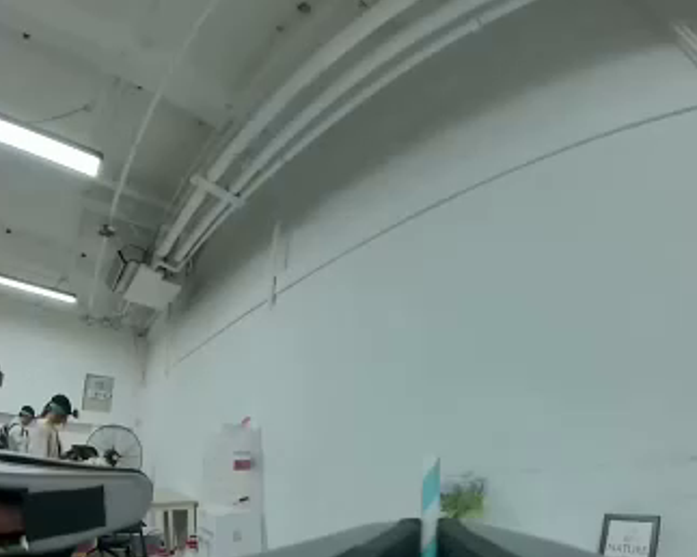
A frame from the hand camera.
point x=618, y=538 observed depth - 1.5 feet
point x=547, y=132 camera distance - 4.0 feet
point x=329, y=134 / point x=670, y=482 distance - 9.9 feet
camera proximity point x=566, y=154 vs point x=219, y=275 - point x=566, y=154
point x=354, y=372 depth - 4.9 feet
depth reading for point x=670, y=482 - 1.5 feet
